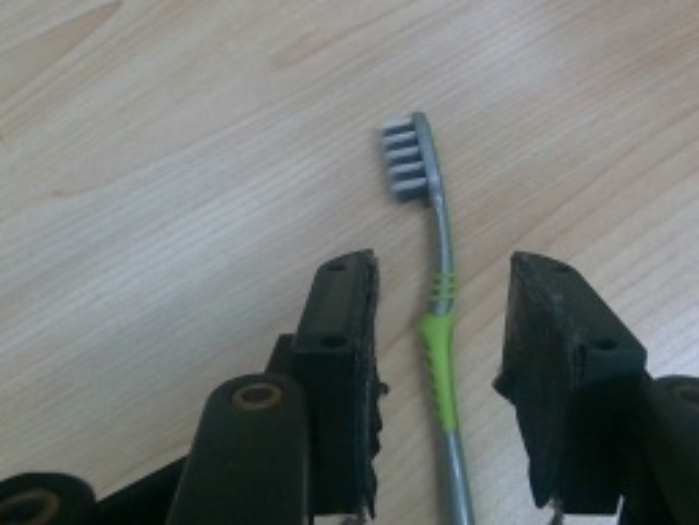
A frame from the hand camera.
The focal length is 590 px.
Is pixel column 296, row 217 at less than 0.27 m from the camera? Yes
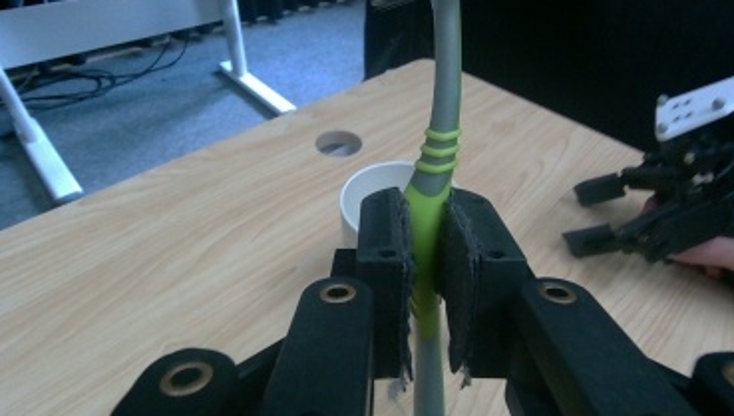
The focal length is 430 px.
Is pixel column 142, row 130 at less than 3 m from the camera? Yes
